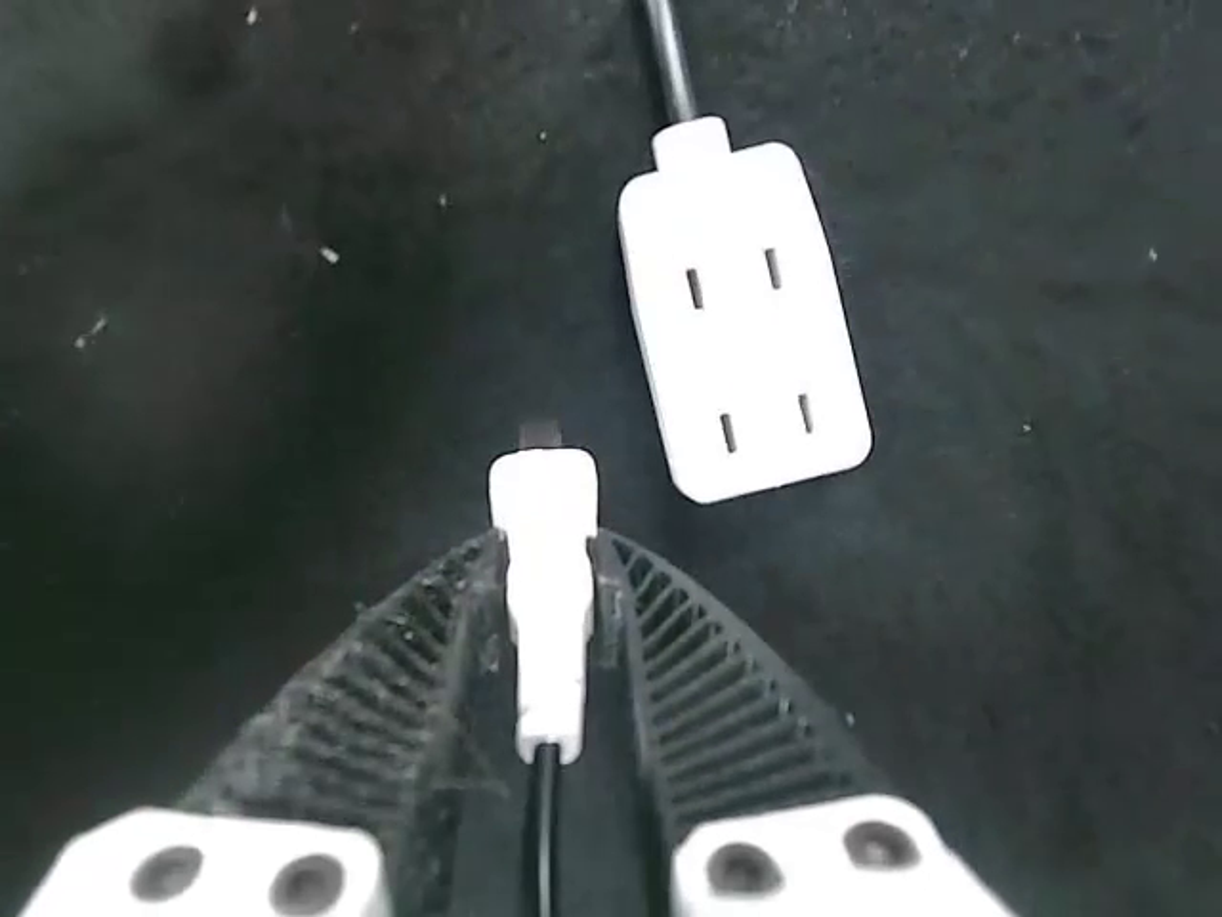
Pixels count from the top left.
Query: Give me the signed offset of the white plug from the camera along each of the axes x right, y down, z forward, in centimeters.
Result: (-0.8, 1.0, 12.2)
